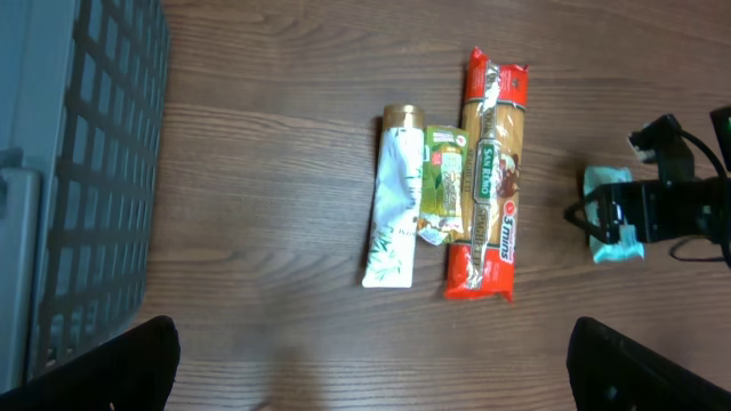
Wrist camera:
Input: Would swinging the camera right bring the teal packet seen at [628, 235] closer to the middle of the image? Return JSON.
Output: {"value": "yes"}
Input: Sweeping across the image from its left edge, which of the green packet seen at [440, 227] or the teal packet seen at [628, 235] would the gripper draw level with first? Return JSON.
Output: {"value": "the green packet"}
